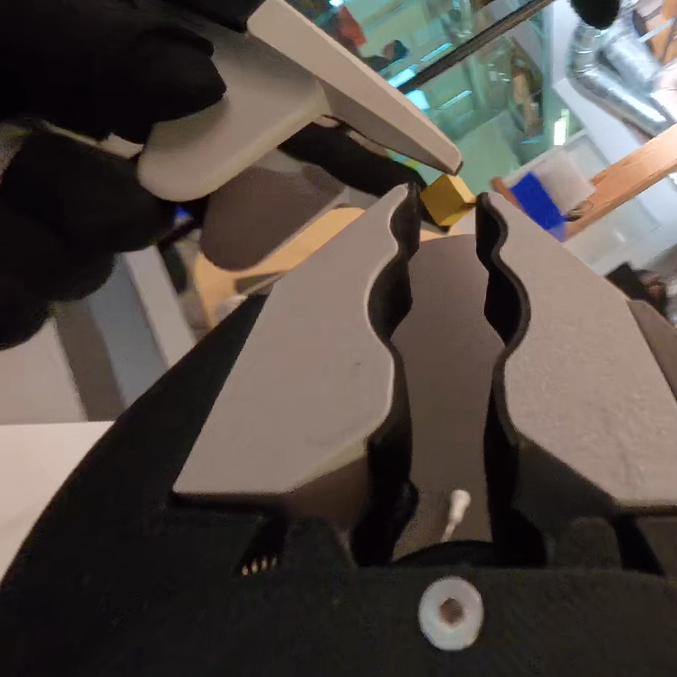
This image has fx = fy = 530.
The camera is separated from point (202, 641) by 6 cm.
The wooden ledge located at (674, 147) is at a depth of 234 cm.
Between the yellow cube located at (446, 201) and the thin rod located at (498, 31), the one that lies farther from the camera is the thin rod.
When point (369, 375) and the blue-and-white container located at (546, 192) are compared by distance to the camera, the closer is point (369, 375).
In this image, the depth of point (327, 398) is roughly 8 cm.
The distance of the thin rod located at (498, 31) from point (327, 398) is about 197 cm.
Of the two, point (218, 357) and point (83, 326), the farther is point (83, 326).
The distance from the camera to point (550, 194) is 156 cm.
